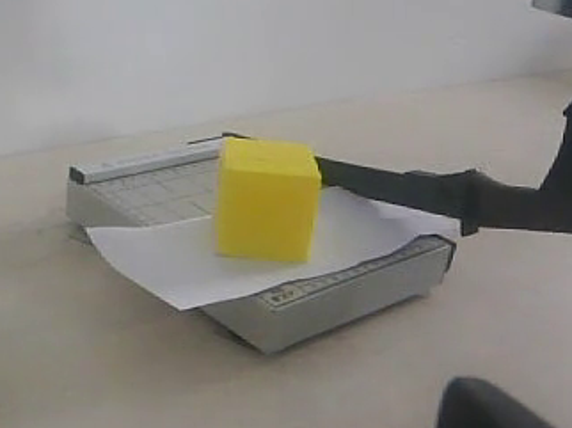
<question>Tell me: the surface at (x=187, y=116) or the surface at (x=567, y=55), which is nearer the camera?
Options: the surface at (x=567, y=55) | the surface at (x=187, y=116)</question>
<answer>the surface at (x=187, y=116)</answer>
<question>How much is the distance from the surface at (x=297, y=208) to the surface at (x=187, y=116)?
Options: 1.73 m | 0.37 m | 3.76 m | 0.79 m</question>
<answer>0.37 m</answer>
<question>Let me know the depth of the surface at (x=80, y=34).
Options: 1.52 m | 0.75 m</question>
<answer>0.75 m</answer>
<question>How far is the surface at (x=297, y=208) from where the picture was taken?
Options: 0.30 m | 0.54 m</question>
<answer>0.54 m</answer>
<question>Tell me the distance between the camera and the surface at (x=208, y=39).
Options: 3.71 m | 0.41 m | 1.78 m | 0.85 m</question>
<answer>0.85 m</answer>
<question>Estimate the camera's range to the surface at (x=160, y=269).
Options: 0.52 m | 0.14 m | 0.27 m</question>
<answer>0.52 m</answer>
<question>how far the surface at (x=555, y=348) from the surface at (x=208, y=39)
Options: 0.45 m | 0.31 m | 0.21 m</question>
<answer>0.45 m</answer>
